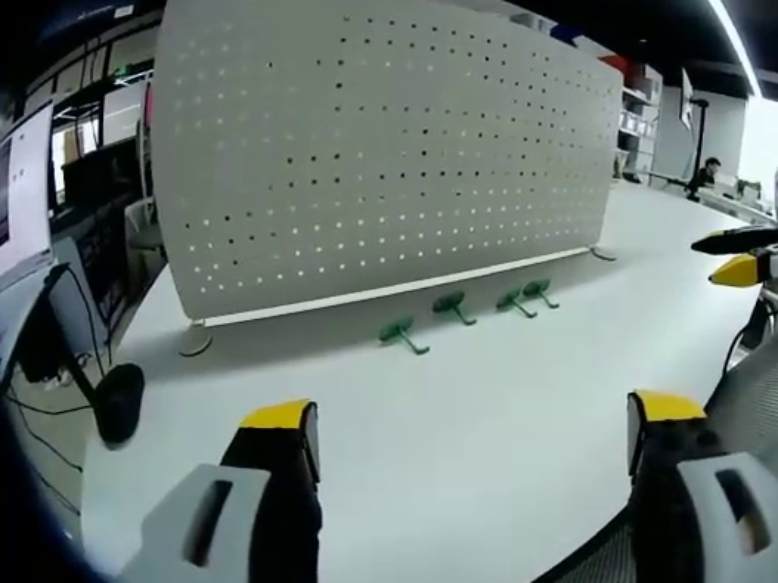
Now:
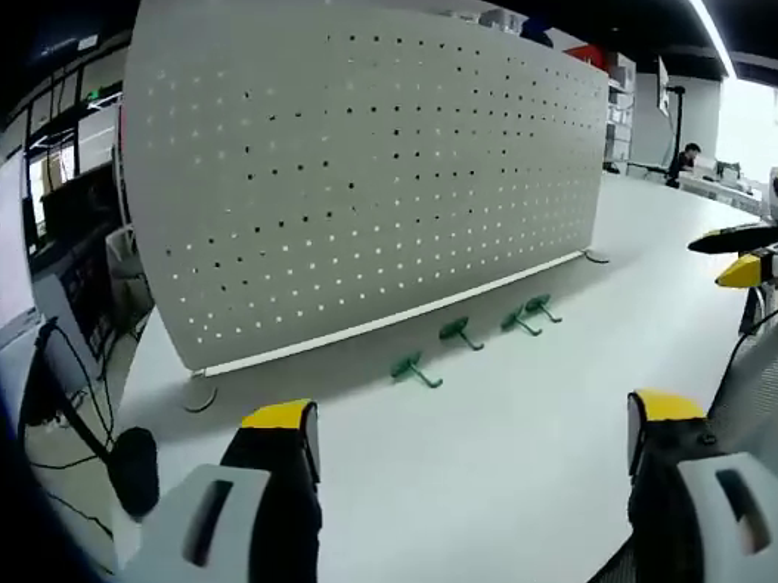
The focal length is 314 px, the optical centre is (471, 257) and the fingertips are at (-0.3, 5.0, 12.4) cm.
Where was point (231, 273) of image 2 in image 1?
[239, 228]
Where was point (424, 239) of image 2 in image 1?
[427, 214]
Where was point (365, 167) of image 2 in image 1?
[373, 140]
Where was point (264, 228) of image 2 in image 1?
[274, 187]
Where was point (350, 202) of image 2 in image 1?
[357, 171]
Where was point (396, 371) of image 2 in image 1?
[384, 335]
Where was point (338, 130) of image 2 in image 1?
[351, 103]
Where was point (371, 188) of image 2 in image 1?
[377, 160]
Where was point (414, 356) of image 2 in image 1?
[404, 322]
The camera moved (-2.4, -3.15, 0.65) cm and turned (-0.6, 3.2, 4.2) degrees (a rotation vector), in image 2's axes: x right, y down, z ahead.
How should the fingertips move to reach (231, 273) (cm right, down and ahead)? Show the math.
Same point in image 1: (239, 228)
Lens distortion: too large to triangulate
Depth by eye ~ 24.5 cm
Right of the camera ~ -24.0 cm
Down from the camera ~ 1.6 cm
Offset = (right, down, depth) - fingertips = (-24.0, 1.6, 24.5) - (-0.3, 5.0, 12.4) = (-23.7, -3.4, 12.1) cm
Between the fingers? no
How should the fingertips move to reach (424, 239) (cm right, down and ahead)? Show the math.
Same point in image 1: (427, 214)
Lens distortion: small
Corrected for the turn = (427, 214) rotated by (0.6, -3.2, -4.2) degrees = (406, 214)
Parallax in y = 214 - 239 = -25 px
Pixels from centre = 214 - 257 = -43 px
Depth = (focal length * move down - pixels from centre * move ahead) / parallax = (314 * (-3.15) - (-43) * 0.65) / (-25) = (-989.1 - (-27.95)) / (-25) = -961.15 / (-25) = 38.4 cm
Right of the camera = (x - centre x) * depth / focal length = (424 - 471) * 38.4 / 314 = -5.7 cm
Down from the camera = (y - centre y) * depth / focal length = (239 - 257) * 38.4 / 314 = -2.2 cm
Offset = (right, down, depth) - fingertips = (-5.7, -2.2, 38.4) - (-0.3, 5.0, 12.4) = (-5.4, -7.2, 26.0) cm
Between the fingers? no
